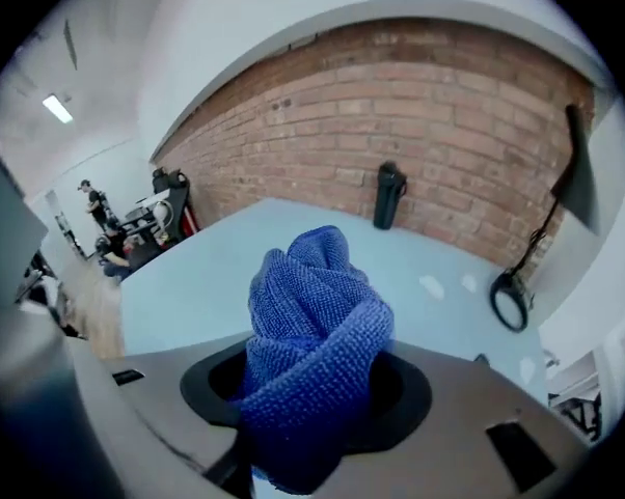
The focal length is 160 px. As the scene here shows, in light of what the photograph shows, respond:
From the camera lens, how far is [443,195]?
396 millimetres

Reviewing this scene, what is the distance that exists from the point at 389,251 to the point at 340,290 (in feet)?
1.369

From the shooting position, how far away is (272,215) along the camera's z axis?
656 mm

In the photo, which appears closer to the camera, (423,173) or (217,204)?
(423,173)

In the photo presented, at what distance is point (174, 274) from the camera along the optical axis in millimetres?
384

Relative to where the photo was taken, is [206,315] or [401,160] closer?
[206,315]

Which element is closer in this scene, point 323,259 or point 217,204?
point 323,259

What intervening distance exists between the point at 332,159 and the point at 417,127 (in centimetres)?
31.3

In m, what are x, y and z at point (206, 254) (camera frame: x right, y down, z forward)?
(-0.349, 0.016, 0.453)

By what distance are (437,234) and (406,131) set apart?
35.2cm

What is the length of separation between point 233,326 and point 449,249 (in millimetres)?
645

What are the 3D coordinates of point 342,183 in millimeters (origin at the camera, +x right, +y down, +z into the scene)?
(116, -260, 583)

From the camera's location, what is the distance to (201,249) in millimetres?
479

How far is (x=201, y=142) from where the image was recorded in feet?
3.265

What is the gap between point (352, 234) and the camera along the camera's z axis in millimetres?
505

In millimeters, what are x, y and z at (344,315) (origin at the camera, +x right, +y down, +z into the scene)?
(14, 29, 65)

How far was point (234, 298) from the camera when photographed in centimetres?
32.1

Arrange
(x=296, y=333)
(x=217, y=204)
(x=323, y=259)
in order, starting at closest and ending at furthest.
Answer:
(x=296, y=333)
(x=323, y=259)
(x=217, y=204)

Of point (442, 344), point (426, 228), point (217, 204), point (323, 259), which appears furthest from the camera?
point (217, 204)

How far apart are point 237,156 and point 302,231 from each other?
2.479ft

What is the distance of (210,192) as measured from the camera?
131.5cm

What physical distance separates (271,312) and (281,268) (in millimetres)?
23

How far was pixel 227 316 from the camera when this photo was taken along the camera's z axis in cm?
28.3
